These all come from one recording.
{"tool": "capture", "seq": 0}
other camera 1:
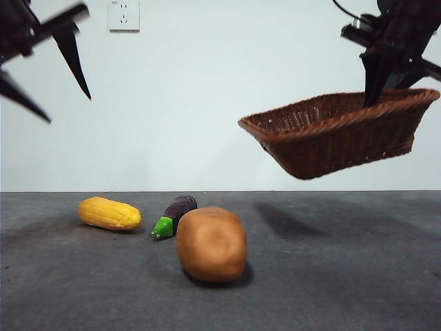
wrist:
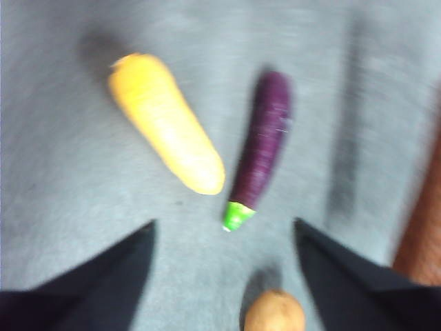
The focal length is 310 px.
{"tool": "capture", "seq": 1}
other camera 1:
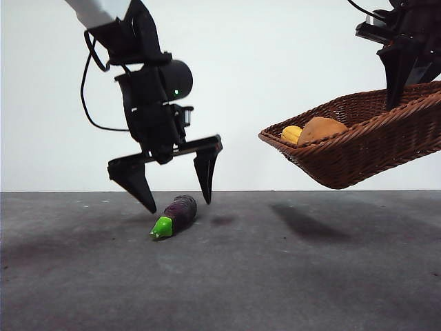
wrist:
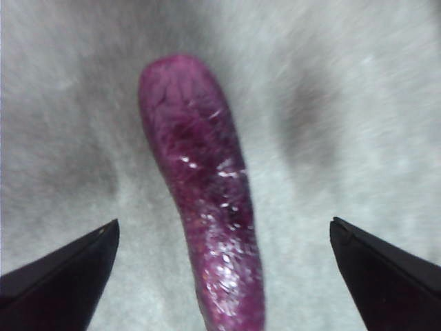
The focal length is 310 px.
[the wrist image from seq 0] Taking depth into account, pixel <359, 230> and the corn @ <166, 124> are 32.6cm apart.
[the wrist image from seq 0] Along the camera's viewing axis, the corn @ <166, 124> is 25.3cm out.
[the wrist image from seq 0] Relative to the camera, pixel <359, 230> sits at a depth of 44.1cm.
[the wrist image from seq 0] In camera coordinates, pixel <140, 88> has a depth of 24.0cm.
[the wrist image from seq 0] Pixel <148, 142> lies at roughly 28.0cm from the camera.
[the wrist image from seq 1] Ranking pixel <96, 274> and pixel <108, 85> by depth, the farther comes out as pixel <108, 85>.
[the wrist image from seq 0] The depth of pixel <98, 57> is 25.6cm.
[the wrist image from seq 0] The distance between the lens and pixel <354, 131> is 43.7cm.
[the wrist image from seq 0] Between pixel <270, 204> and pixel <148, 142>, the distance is 15.9cm.
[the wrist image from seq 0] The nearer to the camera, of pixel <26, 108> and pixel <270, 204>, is pixel <26, 108>.
